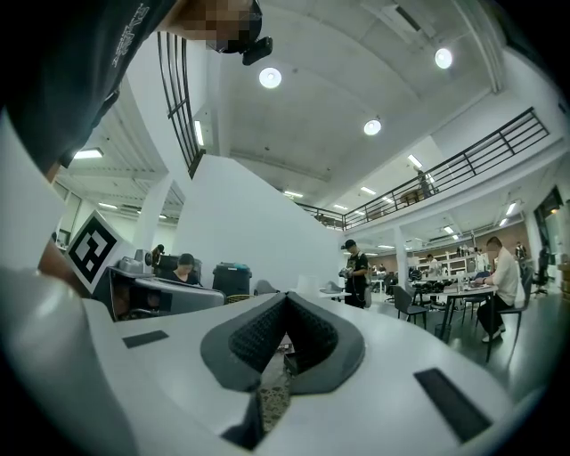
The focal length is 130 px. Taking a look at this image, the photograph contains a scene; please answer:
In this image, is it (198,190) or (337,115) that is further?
(337,115)

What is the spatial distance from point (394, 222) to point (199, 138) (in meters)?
7.820

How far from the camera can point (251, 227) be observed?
284.6 centimetres

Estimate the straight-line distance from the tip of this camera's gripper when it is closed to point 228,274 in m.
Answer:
2.013

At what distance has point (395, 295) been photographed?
1.640m

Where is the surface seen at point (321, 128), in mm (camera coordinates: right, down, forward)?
(1329, -3646, 4258)

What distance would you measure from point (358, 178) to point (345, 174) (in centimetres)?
76.8

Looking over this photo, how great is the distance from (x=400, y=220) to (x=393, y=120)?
11.417ft

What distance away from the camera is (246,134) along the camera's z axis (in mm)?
4728

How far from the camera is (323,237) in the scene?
342.3cm

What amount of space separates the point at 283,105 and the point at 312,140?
174.1 cm

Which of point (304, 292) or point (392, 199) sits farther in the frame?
point (392, 199)

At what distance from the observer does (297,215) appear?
330.8 centimetres

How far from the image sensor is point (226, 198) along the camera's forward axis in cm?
282.6

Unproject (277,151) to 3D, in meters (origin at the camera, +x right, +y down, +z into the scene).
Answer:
(-0.379, -3.361, 5.548)

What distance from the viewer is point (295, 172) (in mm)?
6383

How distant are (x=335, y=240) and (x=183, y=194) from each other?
3.816 meters

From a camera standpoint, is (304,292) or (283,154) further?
(283,154)

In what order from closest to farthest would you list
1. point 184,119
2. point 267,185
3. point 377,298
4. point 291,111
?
point 184,119, point 267,185, point 291,111, point 377,298

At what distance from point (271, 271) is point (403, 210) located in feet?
13.029

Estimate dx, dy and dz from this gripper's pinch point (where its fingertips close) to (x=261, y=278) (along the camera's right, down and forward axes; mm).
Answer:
(-491, 984, 2519)

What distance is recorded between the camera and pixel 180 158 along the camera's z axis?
193.5 cm

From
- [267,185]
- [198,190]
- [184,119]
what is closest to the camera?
[184,119]

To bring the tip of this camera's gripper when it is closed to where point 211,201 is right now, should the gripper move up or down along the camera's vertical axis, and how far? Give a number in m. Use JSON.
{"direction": "up", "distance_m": 0.610}

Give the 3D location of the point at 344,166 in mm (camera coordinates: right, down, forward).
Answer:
(2726, -2869, 5727)

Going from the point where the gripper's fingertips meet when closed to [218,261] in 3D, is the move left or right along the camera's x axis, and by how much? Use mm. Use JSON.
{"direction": "left", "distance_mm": 1302}

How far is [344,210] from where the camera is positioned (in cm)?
901.7
